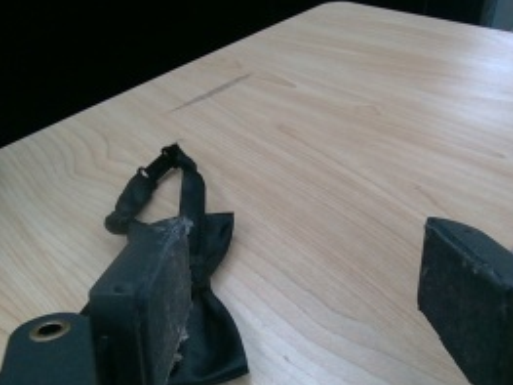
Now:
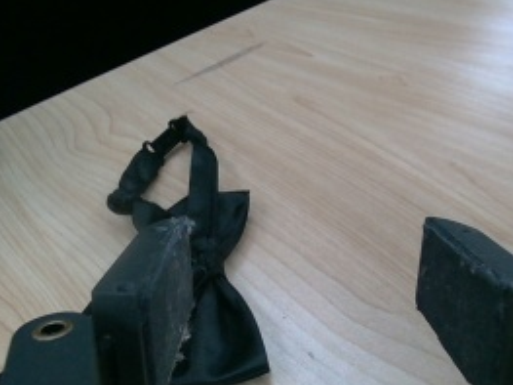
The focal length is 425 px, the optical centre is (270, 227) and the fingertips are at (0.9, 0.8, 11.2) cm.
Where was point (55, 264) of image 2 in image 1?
[56, 280]
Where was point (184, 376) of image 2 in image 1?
[173, 377]
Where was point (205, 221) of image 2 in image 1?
[194, 241]
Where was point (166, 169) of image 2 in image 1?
[159, 192]
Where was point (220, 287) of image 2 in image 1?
[206, 299]
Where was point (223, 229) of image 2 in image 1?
[209, 247]
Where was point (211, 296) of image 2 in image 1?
[198, 306]
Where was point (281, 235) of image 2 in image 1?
[262, 252]
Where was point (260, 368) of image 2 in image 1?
[240, 370]
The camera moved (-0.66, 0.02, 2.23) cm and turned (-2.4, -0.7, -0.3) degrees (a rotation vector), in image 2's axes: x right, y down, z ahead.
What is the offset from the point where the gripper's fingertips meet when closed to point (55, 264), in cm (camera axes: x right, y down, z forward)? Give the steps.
In image 1: (56, 280)
Lens distortion: small
With the camera's turn undone = (56, 280) rotated by (2.4, 0.7, 0.3) degrees = (63, 261)
Disparity in x = 63 − 55 = 8 px, too small to triangulate
Estimated depth ≈ 20.8 cm
Right of the camera = (x − centre x) × depth ÷ focal length = (55 − 270) × 20.8 ÷ 425 = -10.5 cm
Down from the camera = (y − centre y) × depth ÷ focal length = (264 − 227) × 20.8 ÷ 425 = 1.8 cm
Offset = (right, down, depth) − fingertips = (-10.5, 1.8, 20.8) − (0.9, 0.8, 11.2) = (-11.4, 1.0, 9.6) cm
Between the fingers? no
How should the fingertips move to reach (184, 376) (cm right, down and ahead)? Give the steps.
In image 1: (173, 377)
Lens distortion: small
With the camera's turn undone = (173, 377) rotated by (2.4, 0.7, 0.3) degrees = (179, 356)
Disparity in y = 356 − 376 = -20 px
Pixels from centre = 356 − 227 = 129 px
Depth = (focal length × move down − pixels from centre × move ahead) ÷ disparity = (425 × 0.02 − 129 × 2.23) ÷ (-20) = (8.5 − 287.67) ÷ (-20) = -279.17 ÷ (-20) = 14.0 cm
Right of the camera = (x − centre x) × depth ÷ focal length = (184 − 270) × 14.0 ÷ 425 = -2.8 cm
Down from the camera = (y − centre y) × depth ÷ focal length = (376 − 227) × 14.0 ÷ 425 = 4.9 cm
Offset = (right, down, depth) − fingertips = (-2.8, 4.9, 14.0) − (0.9, 0.8, 11.2) = (-3.7, 4.1, 2.8) cm
Between the fingers? no
